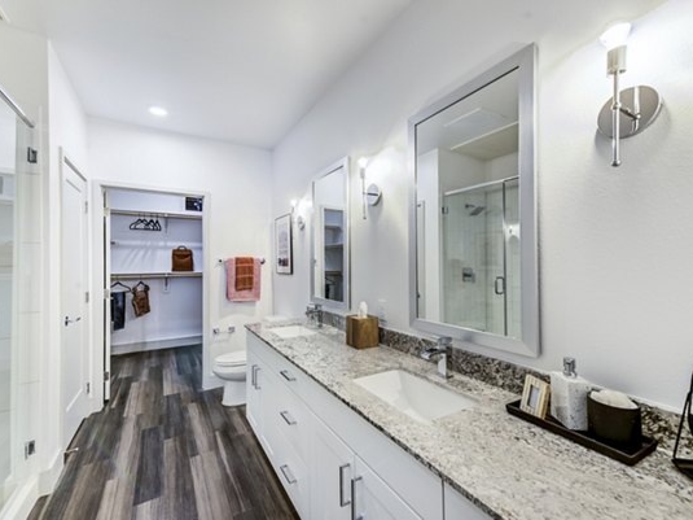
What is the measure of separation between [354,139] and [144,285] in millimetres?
4080

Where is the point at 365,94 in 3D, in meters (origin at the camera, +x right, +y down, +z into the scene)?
(0.12, -1.05, 2.10)

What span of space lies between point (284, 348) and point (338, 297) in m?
0.63

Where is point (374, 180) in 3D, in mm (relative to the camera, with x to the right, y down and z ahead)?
(170, -480, 2012)

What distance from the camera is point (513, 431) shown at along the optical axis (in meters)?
0.95

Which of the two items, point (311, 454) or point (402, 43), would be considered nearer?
point (311, 454)

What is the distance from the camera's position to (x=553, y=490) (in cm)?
70

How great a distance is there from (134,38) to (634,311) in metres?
2.72

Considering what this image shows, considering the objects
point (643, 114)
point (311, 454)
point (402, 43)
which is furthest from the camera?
point (402, 43)

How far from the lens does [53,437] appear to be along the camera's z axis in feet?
6.63

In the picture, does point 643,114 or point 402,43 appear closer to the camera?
point 643,114

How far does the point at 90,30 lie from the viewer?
1.87 metres

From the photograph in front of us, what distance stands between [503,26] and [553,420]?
1386 millimetres

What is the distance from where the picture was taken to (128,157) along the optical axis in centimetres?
306

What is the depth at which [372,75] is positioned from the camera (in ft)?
6.66

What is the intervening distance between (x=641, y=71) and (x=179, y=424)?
3.35 m

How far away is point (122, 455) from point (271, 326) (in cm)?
130

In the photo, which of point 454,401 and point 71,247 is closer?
point 454,401

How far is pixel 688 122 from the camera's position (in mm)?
841

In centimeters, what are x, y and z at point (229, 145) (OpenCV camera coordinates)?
(-126, -123, 354)

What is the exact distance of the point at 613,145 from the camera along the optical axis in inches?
37.1

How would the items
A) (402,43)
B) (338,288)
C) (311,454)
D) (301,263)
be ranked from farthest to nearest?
(301,263)
(338,288)
(402,43)
(311,454)

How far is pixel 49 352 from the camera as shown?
1991mm
